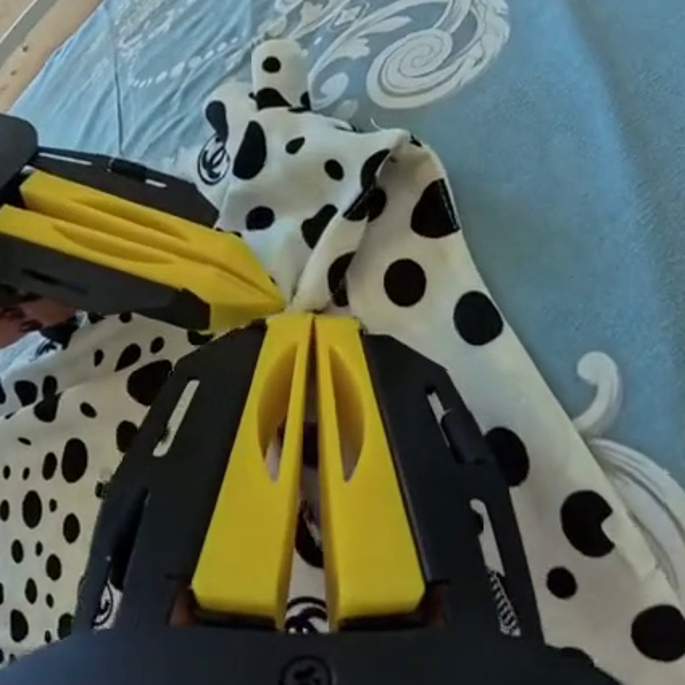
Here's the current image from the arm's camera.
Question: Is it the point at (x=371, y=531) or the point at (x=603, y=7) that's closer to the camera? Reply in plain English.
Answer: The closer one is the point at (x=371, y=531).

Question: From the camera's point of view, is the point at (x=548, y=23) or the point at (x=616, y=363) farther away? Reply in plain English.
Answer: The point at (x=548, y=23), I'd say.

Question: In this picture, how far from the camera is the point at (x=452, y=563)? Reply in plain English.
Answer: Somewhere near 2.6 inches.

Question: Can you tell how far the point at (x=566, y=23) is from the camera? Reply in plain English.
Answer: Estimated at 7.4 inches.

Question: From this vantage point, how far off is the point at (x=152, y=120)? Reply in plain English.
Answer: Its depth is about 13.5 inches.

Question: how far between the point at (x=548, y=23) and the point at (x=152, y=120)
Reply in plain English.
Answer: My estimate is 12.5 inches.

